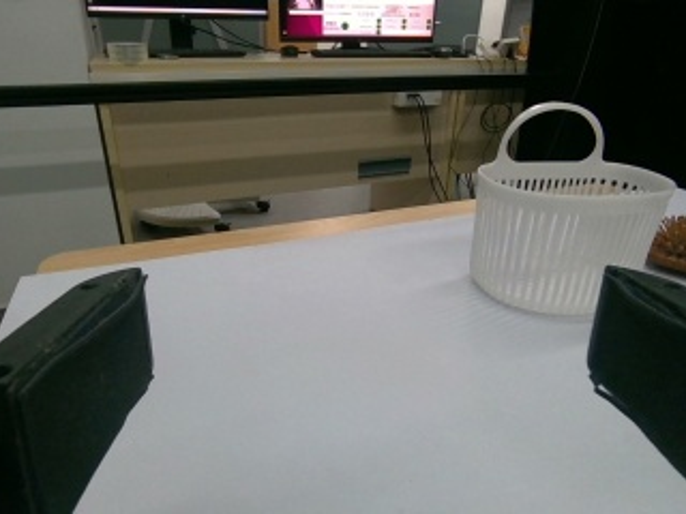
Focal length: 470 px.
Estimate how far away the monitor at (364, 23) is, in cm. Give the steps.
Physical size ≈ 60.9 cm
Opposite edges: (279, 23), (434, 23)
Size in pixels = 434 − 279 = 155 px
Depth = focal length × physical size ÷ size in pixels = 470 × 60.9 ÷ 155 = 184.7 cm
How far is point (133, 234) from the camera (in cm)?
147.1
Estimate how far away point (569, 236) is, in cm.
31.2
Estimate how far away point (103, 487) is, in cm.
21.1
